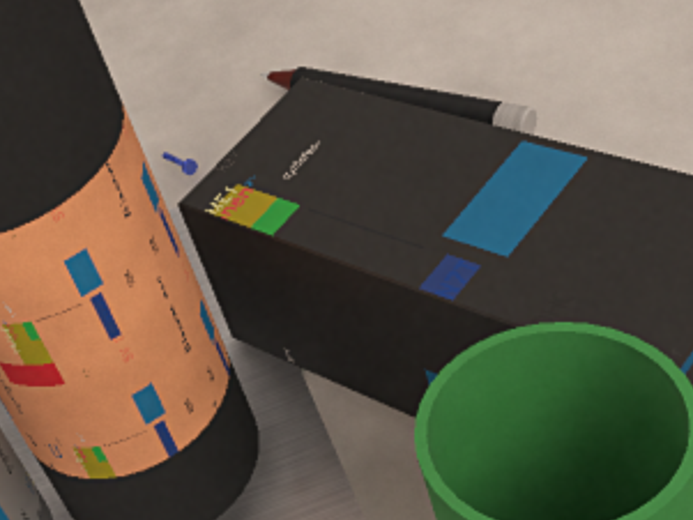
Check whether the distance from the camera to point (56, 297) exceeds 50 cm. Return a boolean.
false

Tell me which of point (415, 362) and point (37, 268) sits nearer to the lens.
point (37, 268)

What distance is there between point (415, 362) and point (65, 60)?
16.3 cm

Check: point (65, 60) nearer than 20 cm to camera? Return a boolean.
false

